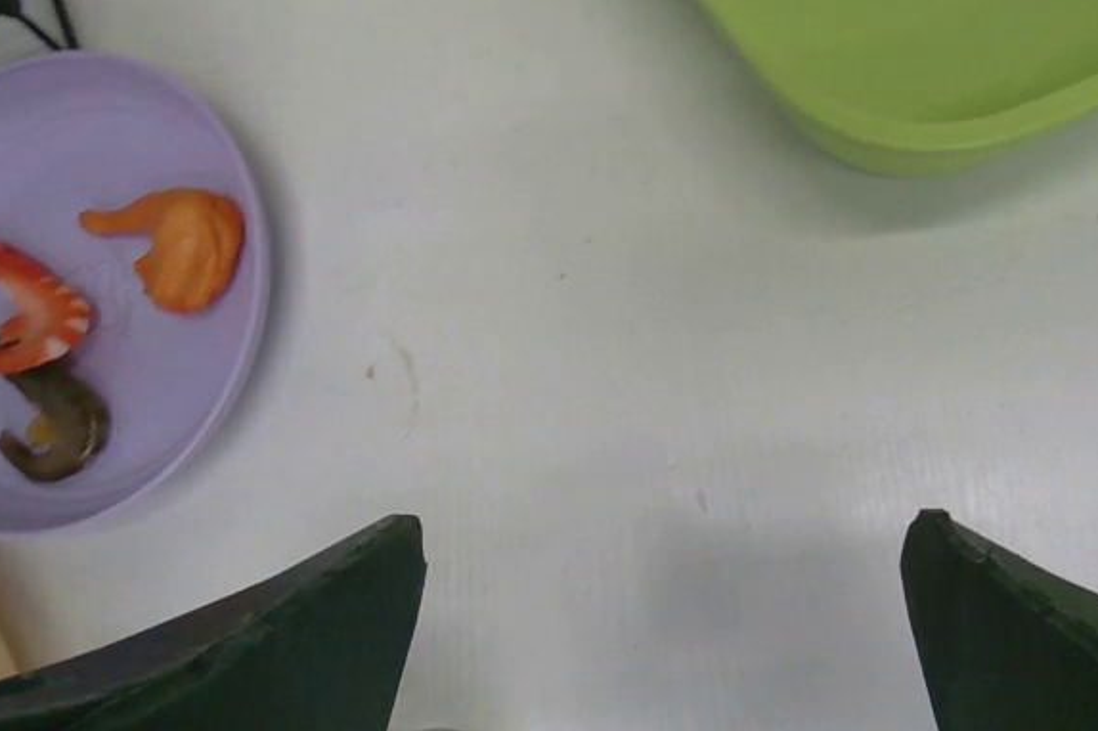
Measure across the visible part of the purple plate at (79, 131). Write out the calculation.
Physical size ≈ 19.5 cm
Edge pixels: (63, 54), (63, 525)
Size in the image = 525 − 54 = 471 px
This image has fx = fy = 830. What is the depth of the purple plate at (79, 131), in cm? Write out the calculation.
Distance from the camera = focal length × physical size / size in the image = 830 × 19.5 / 471 = 34.4 cm
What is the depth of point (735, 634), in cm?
29.2
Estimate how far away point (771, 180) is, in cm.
30.9
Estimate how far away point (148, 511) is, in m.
0.335
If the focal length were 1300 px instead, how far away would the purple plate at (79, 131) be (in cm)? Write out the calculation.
Distance from the camera = focal length × physical size / size in the image = 1300 × 19.5 / 471 = 53.8 cm
